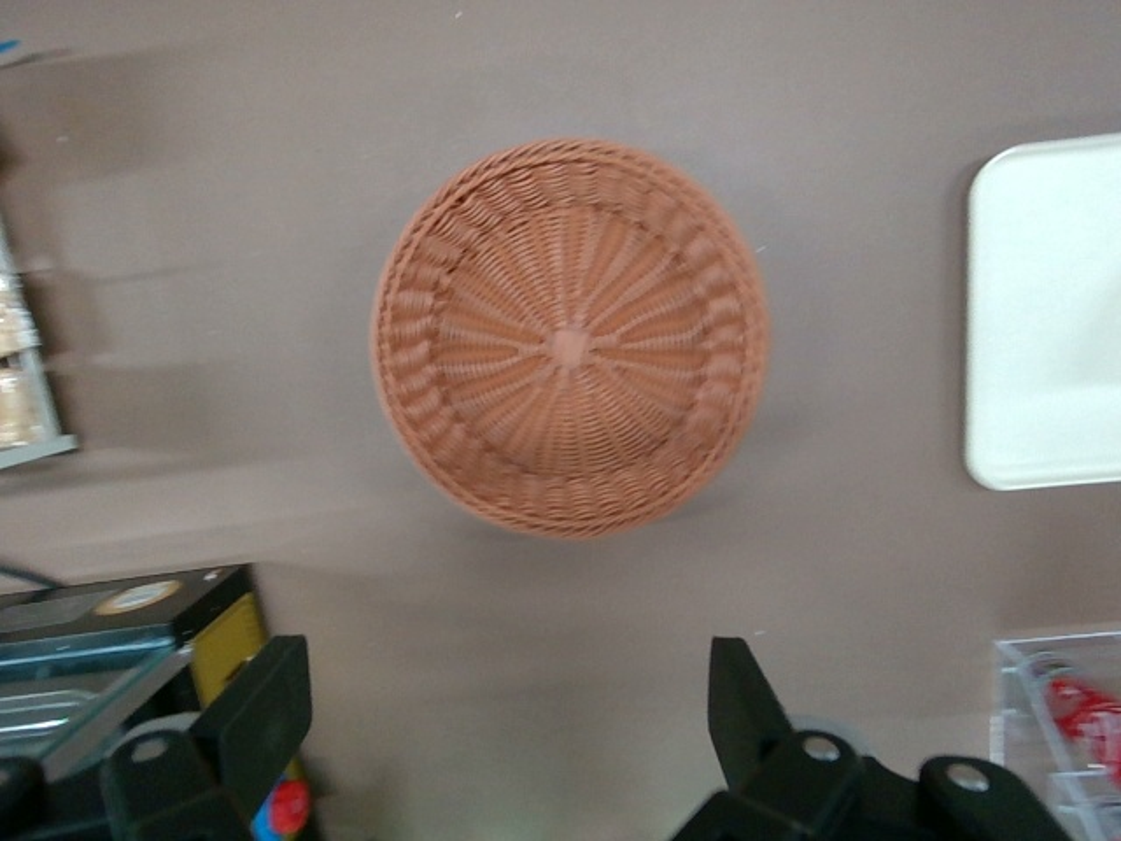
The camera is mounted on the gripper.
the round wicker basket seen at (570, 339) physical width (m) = 0.288
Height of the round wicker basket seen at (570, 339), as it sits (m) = 0.057
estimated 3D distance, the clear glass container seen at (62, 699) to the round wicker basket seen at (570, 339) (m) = 0.458
